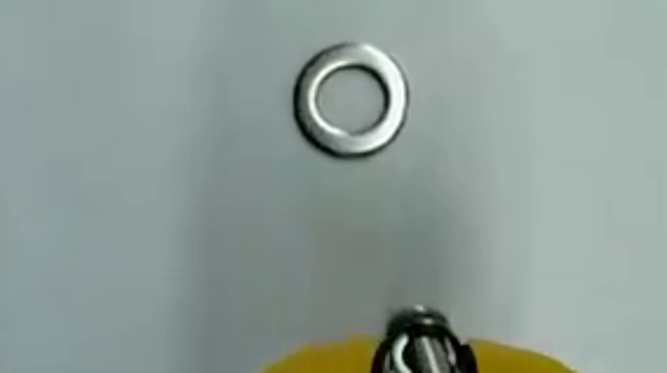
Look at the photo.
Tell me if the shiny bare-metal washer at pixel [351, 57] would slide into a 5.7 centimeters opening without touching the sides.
yes
